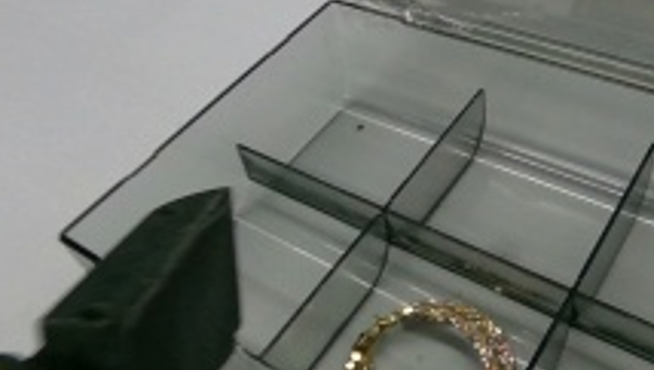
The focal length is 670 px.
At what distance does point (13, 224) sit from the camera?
0.847 feet

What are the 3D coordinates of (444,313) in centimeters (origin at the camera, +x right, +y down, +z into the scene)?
(3.4, 3.7, 18.7)

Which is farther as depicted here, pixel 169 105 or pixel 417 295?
pixel 169 105

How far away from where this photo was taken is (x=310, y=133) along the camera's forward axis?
0.825 feet

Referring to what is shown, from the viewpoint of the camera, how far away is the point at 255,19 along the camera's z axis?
1.057ft

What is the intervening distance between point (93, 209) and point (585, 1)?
0.206m

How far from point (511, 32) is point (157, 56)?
0.176 metres

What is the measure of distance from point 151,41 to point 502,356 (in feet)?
0.752

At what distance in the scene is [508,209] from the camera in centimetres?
21.2

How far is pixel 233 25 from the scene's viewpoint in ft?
1.055

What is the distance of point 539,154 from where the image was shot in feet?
0.723

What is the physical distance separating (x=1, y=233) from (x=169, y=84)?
9.0 cm

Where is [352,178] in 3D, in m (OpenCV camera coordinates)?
(0.010, -0.002, 0.236)

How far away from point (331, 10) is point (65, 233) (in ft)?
0.375

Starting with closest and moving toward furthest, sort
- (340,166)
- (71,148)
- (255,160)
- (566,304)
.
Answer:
(566,304), (255,160), (340,166), (71,148)

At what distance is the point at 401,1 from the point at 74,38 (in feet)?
0.623

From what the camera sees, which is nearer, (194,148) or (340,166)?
(194,148)

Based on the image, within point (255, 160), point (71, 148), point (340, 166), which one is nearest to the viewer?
point (255, 160)

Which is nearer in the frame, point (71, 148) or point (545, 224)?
point (545, 224)

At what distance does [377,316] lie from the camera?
0.643 feet

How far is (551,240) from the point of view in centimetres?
20.1

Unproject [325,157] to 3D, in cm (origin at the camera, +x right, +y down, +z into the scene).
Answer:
(0.0, -1.0, 24.6)

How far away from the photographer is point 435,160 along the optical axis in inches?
8.14
